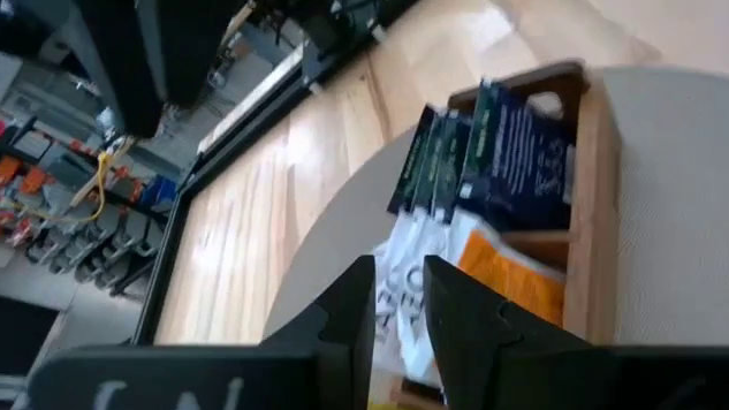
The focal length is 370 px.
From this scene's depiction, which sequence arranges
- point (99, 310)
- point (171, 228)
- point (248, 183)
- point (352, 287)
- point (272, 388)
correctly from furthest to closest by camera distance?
point (99, 310) → point (171, 228) → point (248, 183) → point (352, 287) → point (272, 388)

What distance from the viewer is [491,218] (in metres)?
0.161

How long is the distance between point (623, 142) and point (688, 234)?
0.198 feet

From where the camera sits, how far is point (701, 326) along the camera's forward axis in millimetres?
147

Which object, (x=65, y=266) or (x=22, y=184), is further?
(x=65, y=266)

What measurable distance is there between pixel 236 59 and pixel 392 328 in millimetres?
3704

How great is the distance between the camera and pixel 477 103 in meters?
0.183

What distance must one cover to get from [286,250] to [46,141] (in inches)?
110.19

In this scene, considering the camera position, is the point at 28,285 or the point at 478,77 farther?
the point at 28,285

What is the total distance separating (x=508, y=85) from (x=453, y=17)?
228 mm

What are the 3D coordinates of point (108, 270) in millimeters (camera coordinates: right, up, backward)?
(-2045, -521, -2962)

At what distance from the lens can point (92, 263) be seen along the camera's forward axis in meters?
2.886

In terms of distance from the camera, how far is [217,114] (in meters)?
3.463

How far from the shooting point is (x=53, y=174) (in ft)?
7.429

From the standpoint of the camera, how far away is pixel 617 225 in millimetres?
182

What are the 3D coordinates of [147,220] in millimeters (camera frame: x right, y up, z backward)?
(-1648, -119, -2831)

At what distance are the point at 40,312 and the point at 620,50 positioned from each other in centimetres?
548.3

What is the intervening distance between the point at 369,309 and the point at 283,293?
10.88 inches

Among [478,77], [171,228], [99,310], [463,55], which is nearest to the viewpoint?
[478,77]

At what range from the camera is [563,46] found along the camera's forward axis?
0.863 feet

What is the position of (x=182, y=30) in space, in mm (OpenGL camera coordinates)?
(-66, 63, -135)

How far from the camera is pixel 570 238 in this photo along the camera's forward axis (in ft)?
0.493

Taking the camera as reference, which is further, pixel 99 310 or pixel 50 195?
pixel 99 310
